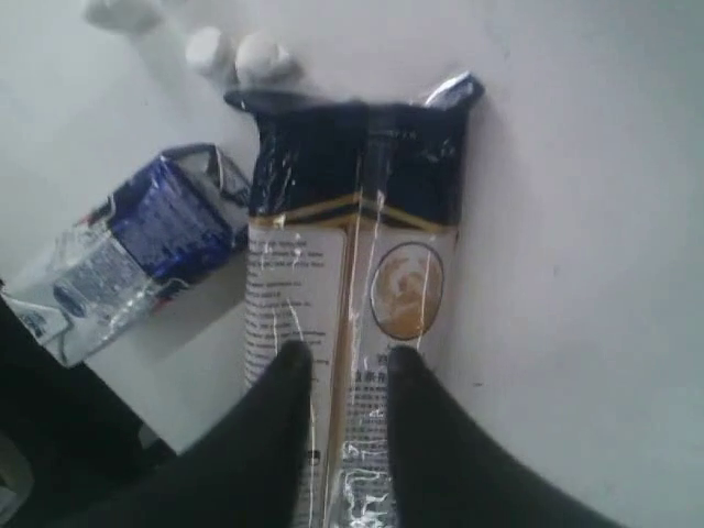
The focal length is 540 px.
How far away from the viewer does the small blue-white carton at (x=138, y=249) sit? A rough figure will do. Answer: Around 199 mm
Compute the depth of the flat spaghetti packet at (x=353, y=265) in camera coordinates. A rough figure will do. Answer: Around 209 mm
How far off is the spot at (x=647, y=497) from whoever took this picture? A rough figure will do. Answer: Around 256 mm
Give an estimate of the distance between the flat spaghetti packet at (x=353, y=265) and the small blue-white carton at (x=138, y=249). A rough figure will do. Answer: Around 80 mm
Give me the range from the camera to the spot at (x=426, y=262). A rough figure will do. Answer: Around 211 mm
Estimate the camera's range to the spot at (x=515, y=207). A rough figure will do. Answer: Around 226 mm
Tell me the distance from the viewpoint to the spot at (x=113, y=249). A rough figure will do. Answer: Around 201 mm
